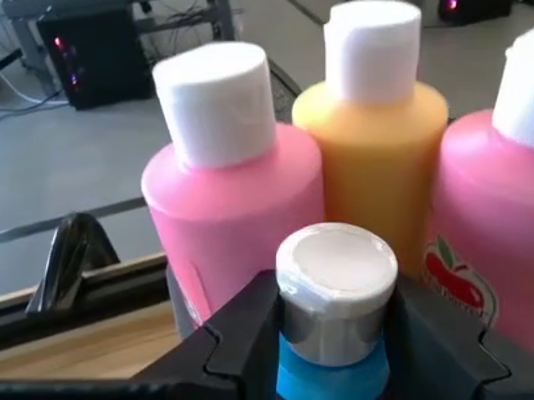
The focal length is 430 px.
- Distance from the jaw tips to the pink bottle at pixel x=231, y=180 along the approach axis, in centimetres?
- roughly 0.6 centimetres
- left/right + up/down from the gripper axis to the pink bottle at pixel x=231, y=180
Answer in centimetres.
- 2.4 centimetres to the left and 2.9 centimetres up
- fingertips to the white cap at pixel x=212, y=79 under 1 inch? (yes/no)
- no
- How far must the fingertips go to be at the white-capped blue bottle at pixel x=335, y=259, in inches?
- roughly 0.8 inches
